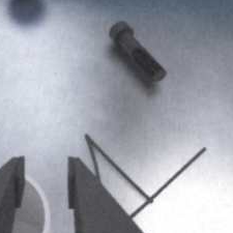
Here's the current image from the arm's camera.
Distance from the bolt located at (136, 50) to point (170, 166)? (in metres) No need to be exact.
about 0.16 m
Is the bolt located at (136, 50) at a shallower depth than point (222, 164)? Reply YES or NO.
NO
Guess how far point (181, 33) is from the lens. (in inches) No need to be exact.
about 19 in
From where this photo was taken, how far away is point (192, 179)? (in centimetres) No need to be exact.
about 34 cm
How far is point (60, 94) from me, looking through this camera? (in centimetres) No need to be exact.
about 38 cm
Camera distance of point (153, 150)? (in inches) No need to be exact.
about 14 in
